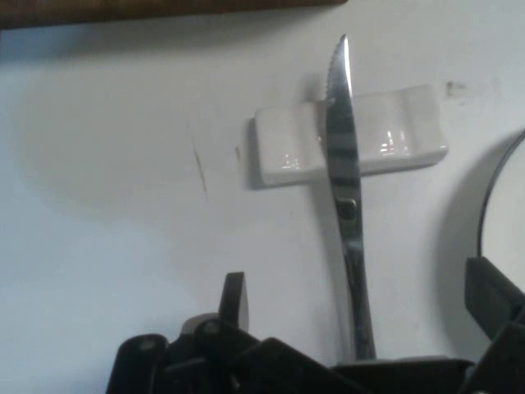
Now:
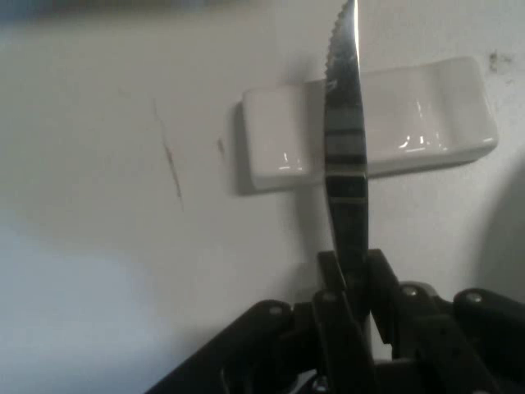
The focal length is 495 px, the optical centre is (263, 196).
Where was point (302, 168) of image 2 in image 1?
[300, 167]
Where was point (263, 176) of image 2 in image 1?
[271, 174]
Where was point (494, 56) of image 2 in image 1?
[450, 84]
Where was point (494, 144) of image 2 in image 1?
[446, 150]
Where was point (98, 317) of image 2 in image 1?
[141, 282]
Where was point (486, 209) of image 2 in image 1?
[443, 202]
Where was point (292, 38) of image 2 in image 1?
[293, 68]
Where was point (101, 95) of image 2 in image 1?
[145, 112]
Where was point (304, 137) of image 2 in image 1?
[302, 144]
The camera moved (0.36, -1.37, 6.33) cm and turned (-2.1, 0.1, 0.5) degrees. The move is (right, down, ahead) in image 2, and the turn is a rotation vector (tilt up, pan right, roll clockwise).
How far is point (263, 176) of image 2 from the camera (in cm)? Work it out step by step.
Same point in image 1: (271, 174)
Lens distortion: small
Without the rotation = (271, 174) rotated by (2.1, -0.1, -0.5) degrees = (270, 156)
Parallax in y = 156 - 176 = -20 px
Pixels from centre = 156 - 196 = -40 px
Depth = (focal length · move down - pixels from centre · move ahead) / parallax = (495 · (-1.37) - (-40) · 6.33) / (-20) = (-678.15 - (-253.2)) / (-20) = -424.95 / (-20) = 21.2 cm
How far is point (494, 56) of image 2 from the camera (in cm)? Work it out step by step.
Same point in image 1: (450, 84)
Lens distortion: small
Without the rotation = (450, 84) rotated by (2.1, -0.1, -0.5) degrees = (450, 63)
Parallax in x = 450 - 494 = -44 px
Pixels from centre = 450 - 263 = 187 px
Depth = (focal length · move right - pixels from centre · move ahead) / parallax = (495 · 0.36 - 187 · 6.33) / (-44) = (178.2 - 1183.71) / (-44) = -1005.51 / (-44) = 22.9 cm
